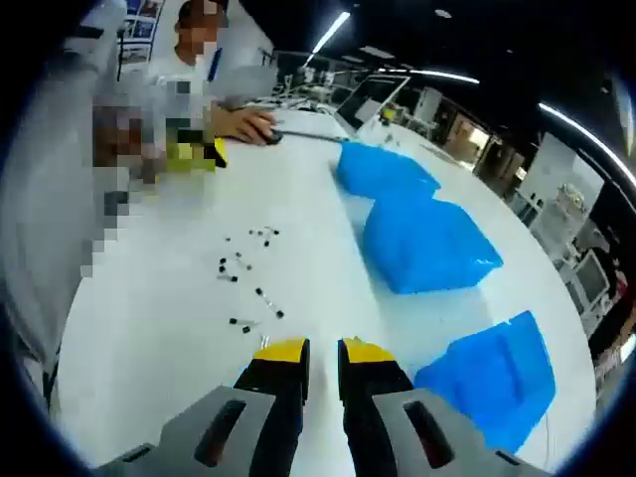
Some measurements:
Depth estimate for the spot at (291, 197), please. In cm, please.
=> 27.6 cm.
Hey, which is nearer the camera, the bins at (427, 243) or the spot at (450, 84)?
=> The bins at (427, 243).
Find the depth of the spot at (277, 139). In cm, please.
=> 40.9 cm.
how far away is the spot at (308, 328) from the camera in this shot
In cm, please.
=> 15.2 cm.
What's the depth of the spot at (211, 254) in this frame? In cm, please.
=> 17.8 cm.
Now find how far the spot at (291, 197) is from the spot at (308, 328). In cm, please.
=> 18.0 cm.
